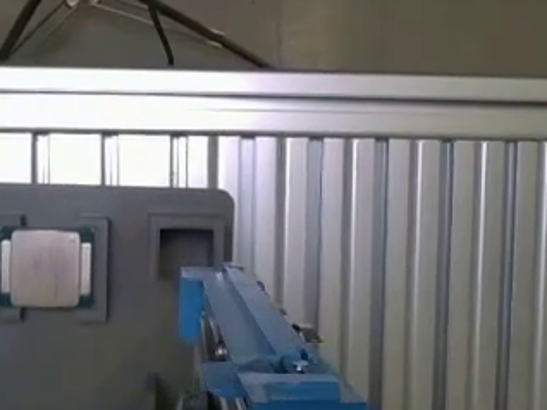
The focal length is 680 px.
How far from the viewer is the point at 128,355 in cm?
37.3

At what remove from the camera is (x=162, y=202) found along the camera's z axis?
37.2cm

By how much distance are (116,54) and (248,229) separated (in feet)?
2.692

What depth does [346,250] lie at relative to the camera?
0.411 meters

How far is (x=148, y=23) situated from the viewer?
113.7 centimetres

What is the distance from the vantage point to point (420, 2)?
1271 millimetres

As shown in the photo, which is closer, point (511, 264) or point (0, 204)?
point (0, 204)

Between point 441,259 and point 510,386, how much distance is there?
0.291 ft

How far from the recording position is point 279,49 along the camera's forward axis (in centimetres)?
122.4

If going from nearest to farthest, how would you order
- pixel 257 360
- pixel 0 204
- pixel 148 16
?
pixel 257 360 → pixel 0 204 → pixel 148 16

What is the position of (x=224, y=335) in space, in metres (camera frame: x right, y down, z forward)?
(-0.013, 0.033, 0.175)

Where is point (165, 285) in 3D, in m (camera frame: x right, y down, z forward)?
(-0.060, 0.045, 0.376)

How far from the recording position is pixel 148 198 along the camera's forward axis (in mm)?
372

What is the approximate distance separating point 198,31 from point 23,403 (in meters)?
0.876

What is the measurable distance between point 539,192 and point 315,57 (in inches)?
33.33

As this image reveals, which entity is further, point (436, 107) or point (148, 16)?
point (148, 16)

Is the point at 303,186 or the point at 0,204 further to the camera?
the point at 303,186

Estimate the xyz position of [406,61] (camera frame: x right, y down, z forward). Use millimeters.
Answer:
(239, -260, 1267)

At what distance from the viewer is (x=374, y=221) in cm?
41.4

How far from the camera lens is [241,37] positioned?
121.2 cm

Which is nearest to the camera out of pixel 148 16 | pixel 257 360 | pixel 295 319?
pixel 257 360

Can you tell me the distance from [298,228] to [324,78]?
0.088 m

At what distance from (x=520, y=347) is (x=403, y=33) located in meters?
0.929
